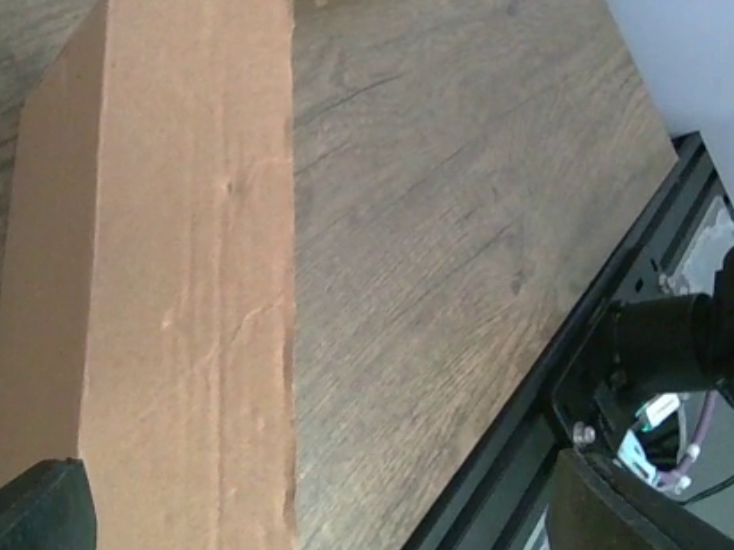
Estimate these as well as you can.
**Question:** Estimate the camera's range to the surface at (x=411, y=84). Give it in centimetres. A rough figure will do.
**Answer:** 42 cm

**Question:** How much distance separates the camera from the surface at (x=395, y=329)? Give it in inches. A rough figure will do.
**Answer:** 14 in

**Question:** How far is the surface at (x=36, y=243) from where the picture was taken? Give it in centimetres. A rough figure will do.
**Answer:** 21 cm

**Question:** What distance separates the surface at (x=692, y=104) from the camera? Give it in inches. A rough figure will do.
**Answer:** 27 in

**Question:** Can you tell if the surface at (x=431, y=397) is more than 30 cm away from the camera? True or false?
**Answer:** true

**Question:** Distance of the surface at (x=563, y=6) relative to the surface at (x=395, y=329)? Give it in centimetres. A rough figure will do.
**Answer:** 36 cm

